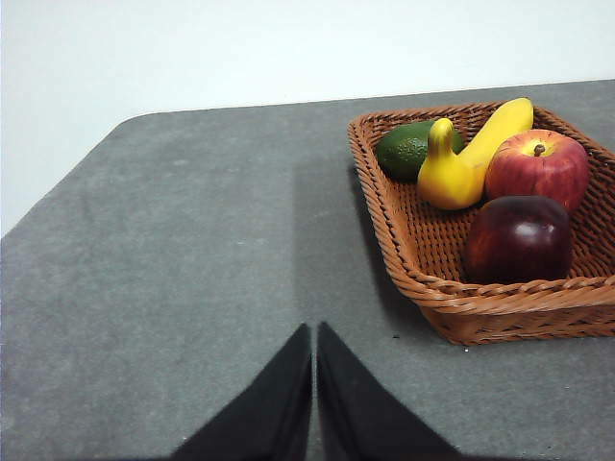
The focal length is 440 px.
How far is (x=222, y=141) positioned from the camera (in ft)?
1.923

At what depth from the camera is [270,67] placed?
2.217 feet

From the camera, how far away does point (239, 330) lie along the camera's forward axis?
0.946 feet

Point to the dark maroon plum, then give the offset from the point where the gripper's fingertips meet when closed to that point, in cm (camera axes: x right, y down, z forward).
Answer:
(519,238), offset (11.6, -2.5, 12.8)

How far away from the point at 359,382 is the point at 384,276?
24.2 cm

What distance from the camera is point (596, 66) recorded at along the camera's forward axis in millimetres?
706

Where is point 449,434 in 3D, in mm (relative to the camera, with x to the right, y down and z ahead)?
(67, 102, 219)

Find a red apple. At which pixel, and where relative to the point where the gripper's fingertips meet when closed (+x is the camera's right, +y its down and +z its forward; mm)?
(539, 165), offset (156, -75, 183)

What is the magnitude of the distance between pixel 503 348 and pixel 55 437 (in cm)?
25.5

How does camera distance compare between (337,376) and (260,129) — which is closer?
(337,376)

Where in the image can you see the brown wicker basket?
(413, 252)

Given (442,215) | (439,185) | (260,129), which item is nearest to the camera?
(439,185)

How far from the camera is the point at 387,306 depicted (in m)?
0.299

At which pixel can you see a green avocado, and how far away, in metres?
(405, 150), 0.403 metres

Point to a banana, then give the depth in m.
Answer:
(496, 130), 0.386 m

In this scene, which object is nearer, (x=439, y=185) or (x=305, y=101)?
(x=439, y=185)

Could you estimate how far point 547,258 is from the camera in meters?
0.250

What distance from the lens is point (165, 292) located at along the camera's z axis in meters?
0.327

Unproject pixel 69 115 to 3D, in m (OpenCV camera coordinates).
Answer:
(-0.388, -0.183, 0.696)

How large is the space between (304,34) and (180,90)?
21.1 centimetres

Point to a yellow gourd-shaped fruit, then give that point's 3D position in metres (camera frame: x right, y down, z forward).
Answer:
(445, 173), at (0.095, -0.042, 0.319)

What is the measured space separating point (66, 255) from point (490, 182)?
35.4 centimetres

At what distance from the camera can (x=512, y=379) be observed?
0.801 feet
